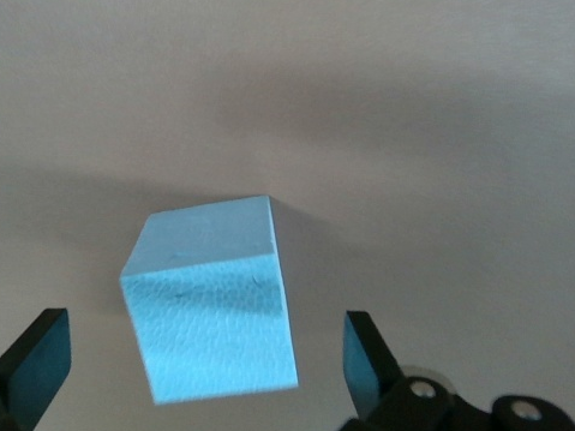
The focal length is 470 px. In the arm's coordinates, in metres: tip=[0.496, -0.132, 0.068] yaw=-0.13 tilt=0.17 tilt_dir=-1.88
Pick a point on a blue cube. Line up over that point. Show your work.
Blue cube: at (208, 313)
Spot straight below the gripper: (209, 315)
Error right in the picture ~ 0.000 m
Error up in the picture ~ 0.001 m
Picture right, in the arm's axes = (cos(yaw), sin(yaw)) = (cos(-0.13), sin(-0.13)) = (0.992, -0.130)
Picture up, in the arm's axes = (-sin(yaw), cos(yaw)) = (0.130, 0.992)
Move = error right * picture right + error up * picture up = 0.000 * (0.992, -0.130) + 0.001 * (0.130, 0.992) = (0.000, 0.001) m
New position = tip + move = (0.496, -0.132) + (0.000, 0.001) = (0.496, -0.131) m
Length of the move = sqrt(0.000**2 + 0.001**2) = 0.001 m
Lined up before moving (within 0.02 m)? 0.001 < 0.02, so yes
